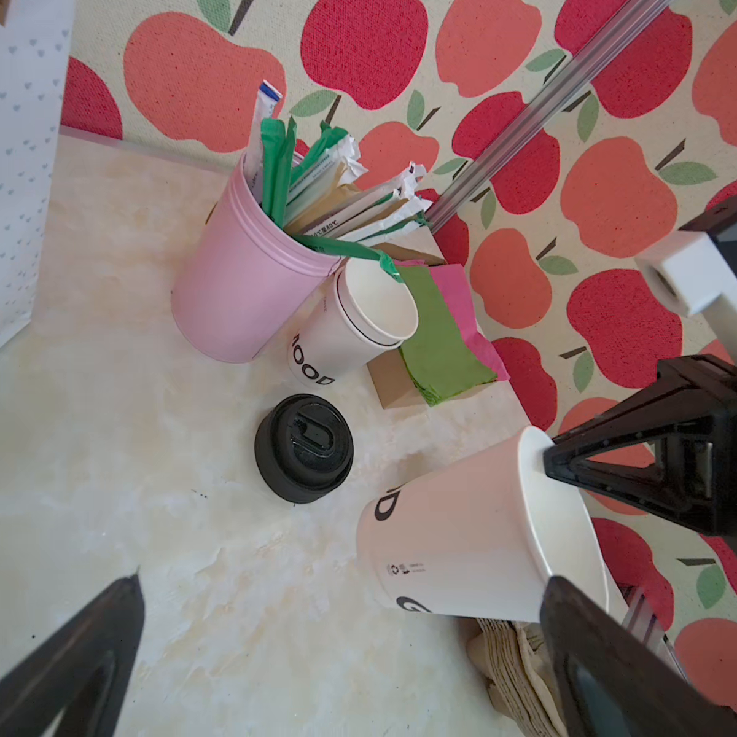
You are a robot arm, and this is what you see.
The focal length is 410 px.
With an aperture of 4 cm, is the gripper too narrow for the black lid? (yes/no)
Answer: yes
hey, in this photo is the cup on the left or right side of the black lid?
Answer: right
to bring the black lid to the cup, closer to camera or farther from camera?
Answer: closer
